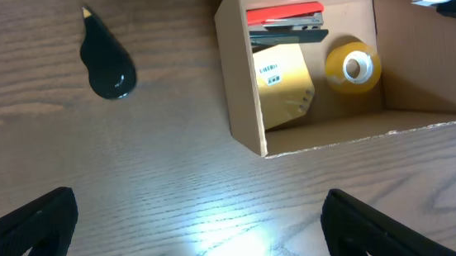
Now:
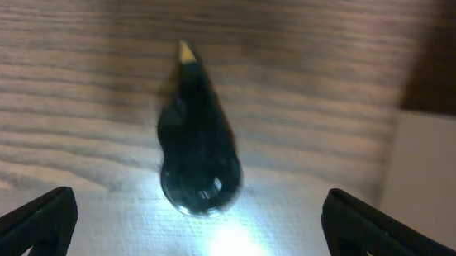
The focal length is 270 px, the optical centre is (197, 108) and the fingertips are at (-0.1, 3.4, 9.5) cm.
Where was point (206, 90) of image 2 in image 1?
[105, 34]
